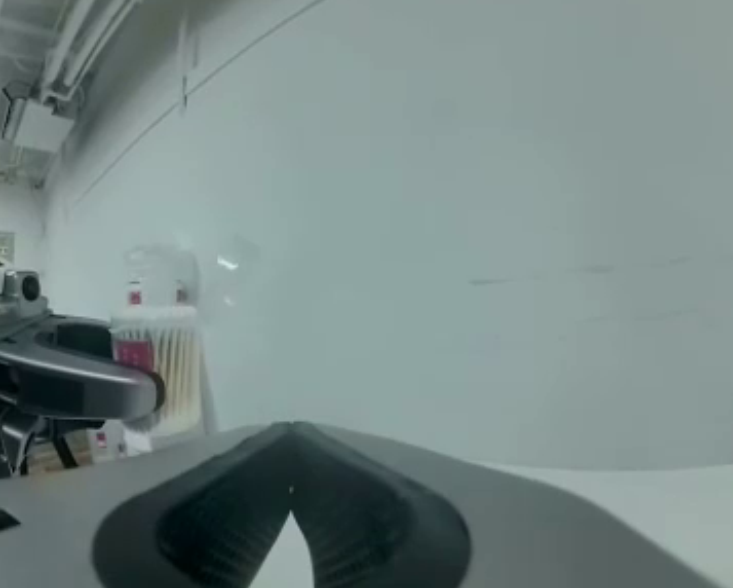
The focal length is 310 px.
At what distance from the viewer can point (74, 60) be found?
1.15 metres

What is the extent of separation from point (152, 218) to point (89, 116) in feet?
6.89

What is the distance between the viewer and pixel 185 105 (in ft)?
4.06

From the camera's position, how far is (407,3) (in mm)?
739

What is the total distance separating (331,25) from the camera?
85.5 cm

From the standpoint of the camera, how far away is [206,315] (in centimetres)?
120.9

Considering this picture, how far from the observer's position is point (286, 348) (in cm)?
101.0

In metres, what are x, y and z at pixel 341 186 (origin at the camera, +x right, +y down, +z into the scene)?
(-0.066, -0.318, 0.886)

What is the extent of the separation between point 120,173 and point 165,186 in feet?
2.40

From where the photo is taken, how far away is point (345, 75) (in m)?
0.85

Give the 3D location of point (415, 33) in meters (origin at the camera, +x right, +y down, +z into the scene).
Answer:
(0.177, -0.739, 0.742)

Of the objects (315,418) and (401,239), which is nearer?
(401,239)

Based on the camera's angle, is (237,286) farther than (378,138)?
Yes

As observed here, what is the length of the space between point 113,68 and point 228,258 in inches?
100.07

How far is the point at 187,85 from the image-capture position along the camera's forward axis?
48.32 inches

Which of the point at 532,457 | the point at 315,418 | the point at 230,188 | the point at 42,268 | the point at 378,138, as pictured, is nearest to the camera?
the point at 532,457

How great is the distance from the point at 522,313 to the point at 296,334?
65.3 cm

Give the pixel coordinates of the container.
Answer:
[175,356]
